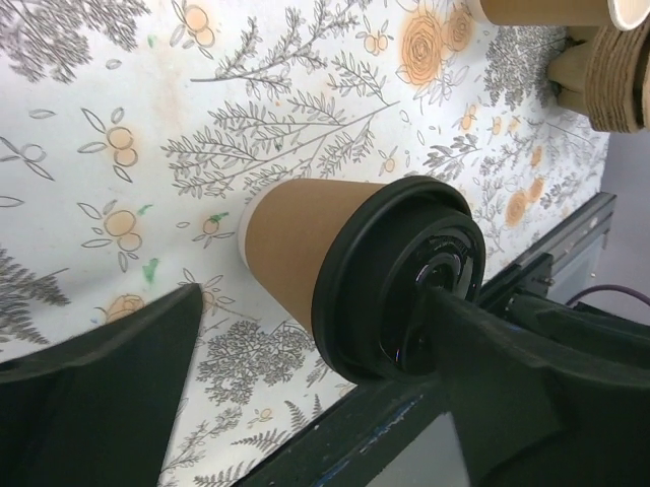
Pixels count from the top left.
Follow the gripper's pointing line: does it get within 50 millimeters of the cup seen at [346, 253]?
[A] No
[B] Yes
B

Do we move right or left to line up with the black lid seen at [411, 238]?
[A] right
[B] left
A

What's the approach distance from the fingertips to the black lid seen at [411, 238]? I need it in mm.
6 millimeters

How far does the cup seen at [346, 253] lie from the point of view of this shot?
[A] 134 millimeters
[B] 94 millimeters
A

